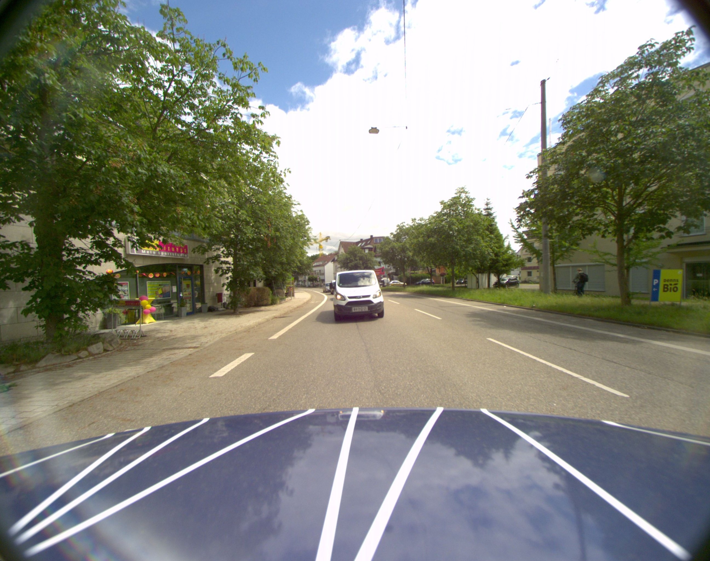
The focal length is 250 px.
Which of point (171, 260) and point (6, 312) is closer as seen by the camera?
point (6, 312)

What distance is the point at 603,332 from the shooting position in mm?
7242

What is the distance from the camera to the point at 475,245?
67.3 ft

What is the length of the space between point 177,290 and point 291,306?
301 inches

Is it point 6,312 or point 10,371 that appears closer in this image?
point 10,371

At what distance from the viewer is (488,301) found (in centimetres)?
1511

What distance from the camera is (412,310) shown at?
1281 centimetres

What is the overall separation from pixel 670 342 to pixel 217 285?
19.7m

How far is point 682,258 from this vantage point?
45.8ft

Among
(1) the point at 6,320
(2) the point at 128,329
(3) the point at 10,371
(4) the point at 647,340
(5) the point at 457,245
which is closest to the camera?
(3) the point at 10,371

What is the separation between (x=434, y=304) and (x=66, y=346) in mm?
15585

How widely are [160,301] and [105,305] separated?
6343mm

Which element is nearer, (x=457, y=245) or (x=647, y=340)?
(x=647, y=340)

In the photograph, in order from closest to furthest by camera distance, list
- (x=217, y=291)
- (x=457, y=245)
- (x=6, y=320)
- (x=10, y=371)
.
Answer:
(x=10, y=371)
(x=6, y=320)
(x=217, y=291)
(x=457, y=245)

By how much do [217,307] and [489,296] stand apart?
17.8 m

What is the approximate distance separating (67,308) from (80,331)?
0.66 m

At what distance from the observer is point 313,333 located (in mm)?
8317

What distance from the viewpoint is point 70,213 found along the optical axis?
4246 millimetres

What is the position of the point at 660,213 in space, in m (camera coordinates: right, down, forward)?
(9.00, -2.06, 7.40)

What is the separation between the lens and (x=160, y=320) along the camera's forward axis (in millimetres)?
12237

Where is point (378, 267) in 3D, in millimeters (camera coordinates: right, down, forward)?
(5396, -3809, 61017)

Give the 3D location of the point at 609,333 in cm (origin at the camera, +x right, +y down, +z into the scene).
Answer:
(731, 144, 722)

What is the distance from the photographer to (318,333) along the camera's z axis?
328 inches
